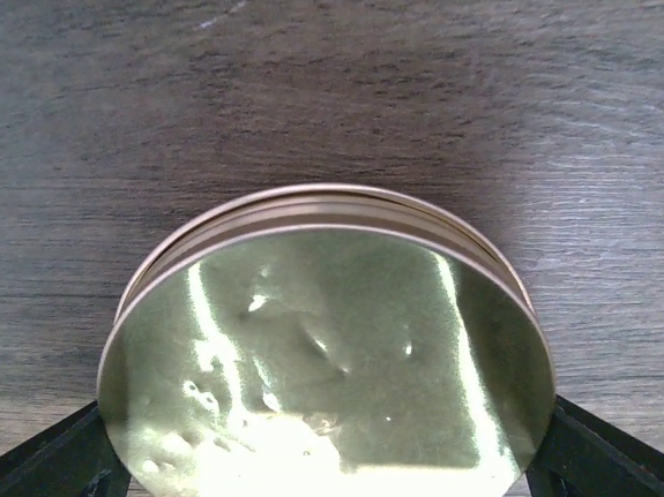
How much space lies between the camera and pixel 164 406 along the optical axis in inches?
3.08

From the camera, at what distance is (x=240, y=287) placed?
0.228 ft

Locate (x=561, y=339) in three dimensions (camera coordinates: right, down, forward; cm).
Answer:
(4.8, 1.9, 9.4)

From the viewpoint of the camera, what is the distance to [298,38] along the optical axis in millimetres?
68

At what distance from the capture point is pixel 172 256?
0.07 m

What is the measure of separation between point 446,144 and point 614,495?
5.8 centimetres

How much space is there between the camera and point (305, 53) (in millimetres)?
69

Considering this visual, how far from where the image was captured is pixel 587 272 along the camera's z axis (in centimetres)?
8.6

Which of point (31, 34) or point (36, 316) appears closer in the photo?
point (31, 34)

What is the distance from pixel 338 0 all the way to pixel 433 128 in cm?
2.4

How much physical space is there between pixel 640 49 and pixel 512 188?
27 millimetres

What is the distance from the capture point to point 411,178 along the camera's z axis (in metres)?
0.08

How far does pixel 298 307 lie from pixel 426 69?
0.04 m

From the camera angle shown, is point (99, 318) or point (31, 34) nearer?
point (31, 34)

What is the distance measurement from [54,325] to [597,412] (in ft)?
0.40

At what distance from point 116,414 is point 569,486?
82mm

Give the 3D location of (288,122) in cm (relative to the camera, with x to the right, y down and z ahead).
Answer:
(-0.7, -2.0, 7.4)

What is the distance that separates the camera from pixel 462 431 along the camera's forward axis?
0.264 ft

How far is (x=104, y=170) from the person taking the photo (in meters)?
0.08

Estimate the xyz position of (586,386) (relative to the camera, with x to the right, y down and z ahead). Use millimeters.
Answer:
(56, 31, 99)
